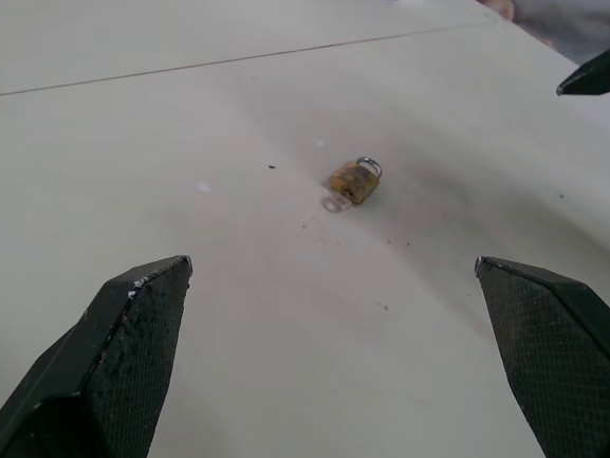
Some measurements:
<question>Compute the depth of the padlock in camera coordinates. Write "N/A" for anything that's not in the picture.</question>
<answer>9.4 inches.</answer>
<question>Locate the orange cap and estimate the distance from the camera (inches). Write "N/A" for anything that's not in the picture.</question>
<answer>N/A</answer>
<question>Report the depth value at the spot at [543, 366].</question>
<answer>2.9 inches.</answer>
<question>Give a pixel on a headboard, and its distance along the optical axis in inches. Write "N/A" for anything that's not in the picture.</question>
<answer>N/A</answer>
